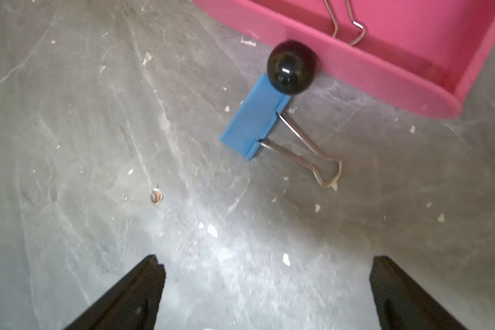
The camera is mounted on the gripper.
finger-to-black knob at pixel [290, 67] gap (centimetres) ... 9.8
